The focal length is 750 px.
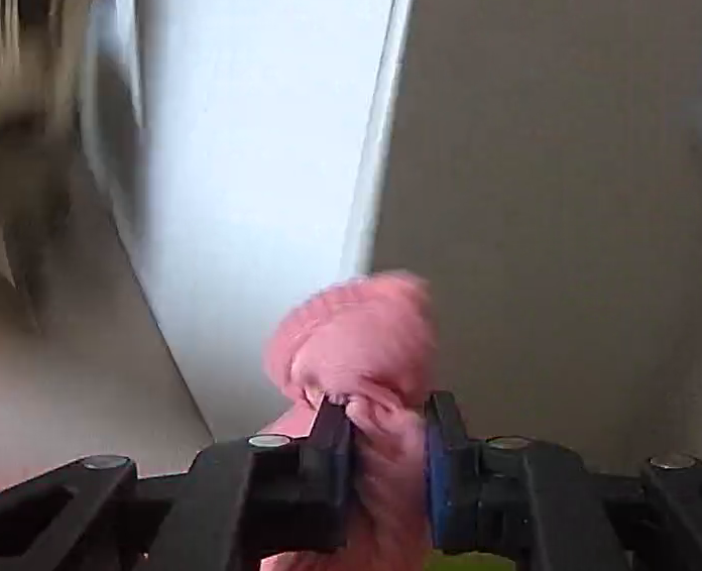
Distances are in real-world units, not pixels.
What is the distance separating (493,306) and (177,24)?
62.9cm

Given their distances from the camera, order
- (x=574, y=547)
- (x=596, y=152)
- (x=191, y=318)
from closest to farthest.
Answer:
(x=574, y=547) < (x=596, y=152) < (x=191, y=318)

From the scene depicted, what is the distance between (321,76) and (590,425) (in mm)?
517

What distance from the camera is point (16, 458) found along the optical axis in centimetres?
28.0

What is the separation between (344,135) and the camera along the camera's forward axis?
0.601 metres

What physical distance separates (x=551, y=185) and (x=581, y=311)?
0.549 feet

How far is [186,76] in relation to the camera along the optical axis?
0.974 metres

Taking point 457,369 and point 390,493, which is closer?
point 390,493

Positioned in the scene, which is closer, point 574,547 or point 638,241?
point 574,547

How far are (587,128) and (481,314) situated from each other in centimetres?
18.8

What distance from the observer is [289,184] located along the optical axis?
0.714m

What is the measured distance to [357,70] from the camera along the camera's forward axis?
57.4 centimetres

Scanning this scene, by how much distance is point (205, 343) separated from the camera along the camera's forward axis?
1.002m

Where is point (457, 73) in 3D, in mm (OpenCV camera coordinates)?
(76, -152, 523)

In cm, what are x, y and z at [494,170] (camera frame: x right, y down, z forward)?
(11.4, -9.0, 58.6)

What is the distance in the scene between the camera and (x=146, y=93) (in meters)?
1.171

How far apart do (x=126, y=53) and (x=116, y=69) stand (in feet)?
0.253

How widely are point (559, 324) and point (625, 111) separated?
0.222 m

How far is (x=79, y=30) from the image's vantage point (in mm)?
1068

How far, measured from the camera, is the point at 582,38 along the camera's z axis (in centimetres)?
55.4

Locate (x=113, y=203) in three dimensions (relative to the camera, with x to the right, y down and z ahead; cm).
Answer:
(-47.7, -16.0, 145.4)

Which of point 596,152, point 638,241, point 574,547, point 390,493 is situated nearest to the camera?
point 574,547

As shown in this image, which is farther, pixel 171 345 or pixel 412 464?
pixel 171 345
